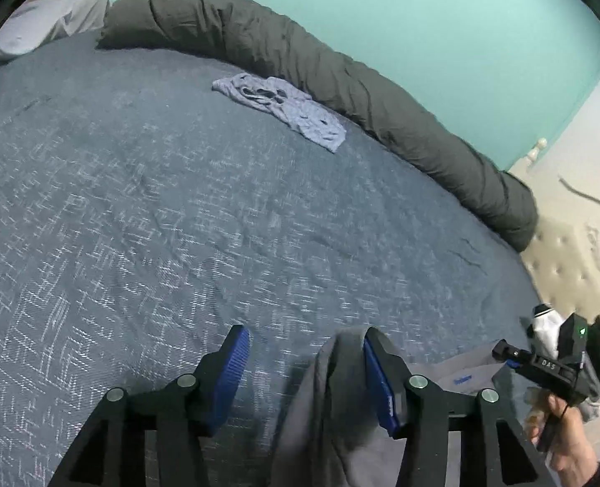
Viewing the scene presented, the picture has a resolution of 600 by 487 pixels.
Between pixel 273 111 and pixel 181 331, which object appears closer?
pixel 181 331

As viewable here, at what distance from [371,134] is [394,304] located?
55.4 centimetres

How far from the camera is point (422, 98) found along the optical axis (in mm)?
870

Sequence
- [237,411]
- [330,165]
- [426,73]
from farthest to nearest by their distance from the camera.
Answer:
1. [426,73]
2. [330,165]
3. [237,411]

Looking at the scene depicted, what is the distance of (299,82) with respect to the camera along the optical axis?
1.833ft

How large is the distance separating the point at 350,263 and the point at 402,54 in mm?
984

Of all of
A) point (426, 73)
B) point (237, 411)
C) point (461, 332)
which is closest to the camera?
point (237, 411)

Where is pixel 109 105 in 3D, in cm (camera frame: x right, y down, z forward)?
(-24.9, -18.9, 23.1)

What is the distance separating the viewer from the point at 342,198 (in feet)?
1.124

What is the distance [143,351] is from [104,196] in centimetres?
12.8

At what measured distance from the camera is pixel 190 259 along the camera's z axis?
170 mm

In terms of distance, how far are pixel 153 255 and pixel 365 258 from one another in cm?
21.3

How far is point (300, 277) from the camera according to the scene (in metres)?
0.215

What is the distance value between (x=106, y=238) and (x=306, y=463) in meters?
0.194

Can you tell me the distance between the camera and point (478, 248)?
601 millimetres

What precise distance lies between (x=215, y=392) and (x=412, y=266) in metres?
0.322

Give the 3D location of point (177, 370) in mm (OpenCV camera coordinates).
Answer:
(-70, 70, 120)

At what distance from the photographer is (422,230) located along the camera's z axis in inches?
17.27

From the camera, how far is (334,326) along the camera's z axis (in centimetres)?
19.9

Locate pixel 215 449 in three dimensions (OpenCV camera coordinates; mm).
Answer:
(-48, 112, 102)

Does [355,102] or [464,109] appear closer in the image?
[355,102]

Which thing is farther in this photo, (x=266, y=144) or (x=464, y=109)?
(x=464, y=109)

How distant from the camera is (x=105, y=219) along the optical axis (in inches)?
5.86
